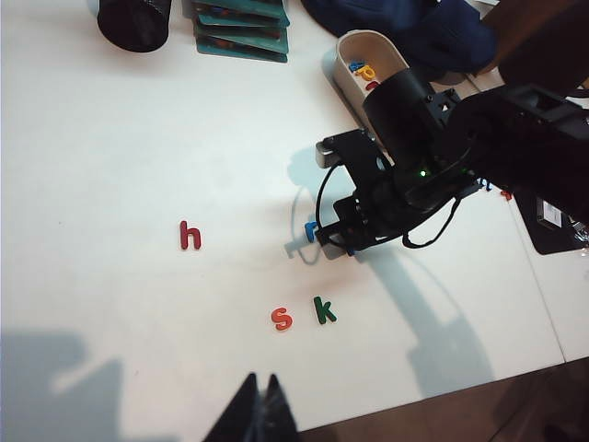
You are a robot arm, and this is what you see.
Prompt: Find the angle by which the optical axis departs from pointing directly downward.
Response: 30 degrees

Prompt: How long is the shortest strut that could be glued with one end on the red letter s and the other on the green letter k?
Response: 3.2 centimeters

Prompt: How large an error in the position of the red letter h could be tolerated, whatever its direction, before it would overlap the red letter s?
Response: 10.8 centimeters

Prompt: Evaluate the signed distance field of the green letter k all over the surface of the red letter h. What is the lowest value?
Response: 14.3 centimeters

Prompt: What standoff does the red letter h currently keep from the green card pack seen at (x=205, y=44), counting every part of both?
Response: 24.6 centimeters

